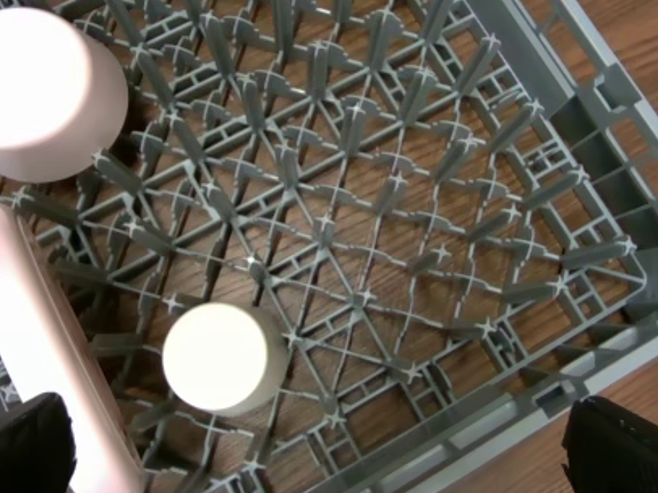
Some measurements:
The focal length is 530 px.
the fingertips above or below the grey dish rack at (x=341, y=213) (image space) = below
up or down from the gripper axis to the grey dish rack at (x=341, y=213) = down
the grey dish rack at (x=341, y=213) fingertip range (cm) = 32.0
